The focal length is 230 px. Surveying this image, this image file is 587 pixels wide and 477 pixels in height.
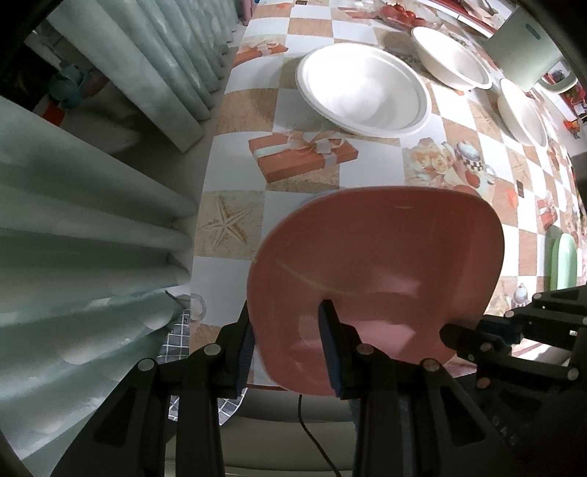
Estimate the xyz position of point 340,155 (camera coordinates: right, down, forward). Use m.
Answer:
(0.051, -0.095, 0.206)

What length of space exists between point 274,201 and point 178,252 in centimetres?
71.7

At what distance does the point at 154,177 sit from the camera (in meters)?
0.81

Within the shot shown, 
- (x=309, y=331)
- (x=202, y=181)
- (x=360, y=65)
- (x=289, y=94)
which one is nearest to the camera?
(x=309, y=331)

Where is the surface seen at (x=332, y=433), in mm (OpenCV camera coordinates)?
(136, 565, 518)

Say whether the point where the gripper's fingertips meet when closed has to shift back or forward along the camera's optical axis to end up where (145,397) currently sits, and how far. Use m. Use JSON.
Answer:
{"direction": "back", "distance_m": 0.083}

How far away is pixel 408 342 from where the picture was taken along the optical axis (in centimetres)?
14.2

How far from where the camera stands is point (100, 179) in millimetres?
357

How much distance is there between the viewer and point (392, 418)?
0.142 ft

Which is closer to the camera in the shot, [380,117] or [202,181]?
[380,117]

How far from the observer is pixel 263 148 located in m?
0.21

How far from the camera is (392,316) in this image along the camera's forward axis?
14.1cm

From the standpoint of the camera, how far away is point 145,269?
1.956 ft

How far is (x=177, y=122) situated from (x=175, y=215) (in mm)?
350

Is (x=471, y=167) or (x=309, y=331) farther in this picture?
(x=471, y=167)

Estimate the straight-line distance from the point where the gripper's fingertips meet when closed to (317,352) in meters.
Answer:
0.04

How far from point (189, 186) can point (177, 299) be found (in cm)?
44.2

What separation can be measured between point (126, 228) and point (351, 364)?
62.1 centimetres

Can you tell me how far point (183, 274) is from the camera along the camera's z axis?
786 millimetres

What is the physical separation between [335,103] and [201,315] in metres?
0.25

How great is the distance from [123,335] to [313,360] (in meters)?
0.60

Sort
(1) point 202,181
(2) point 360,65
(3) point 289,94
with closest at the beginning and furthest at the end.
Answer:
(2) point 360,65 < (3) point 289,94 < (1) point 202,181

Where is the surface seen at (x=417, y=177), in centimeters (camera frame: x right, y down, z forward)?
(13.6, -7.7, 20.1)

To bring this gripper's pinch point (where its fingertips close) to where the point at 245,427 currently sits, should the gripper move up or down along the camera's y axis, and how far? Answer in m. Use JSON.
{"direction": "down", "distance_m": 0.526}

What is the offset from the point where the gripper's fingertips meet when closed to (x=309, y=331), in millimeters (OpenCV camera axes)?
(14, 16, 5)

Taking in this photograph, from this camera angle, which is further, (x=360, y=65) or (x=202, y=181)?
(x=202, y=181)

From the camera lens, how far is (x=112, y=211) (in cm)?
44.0
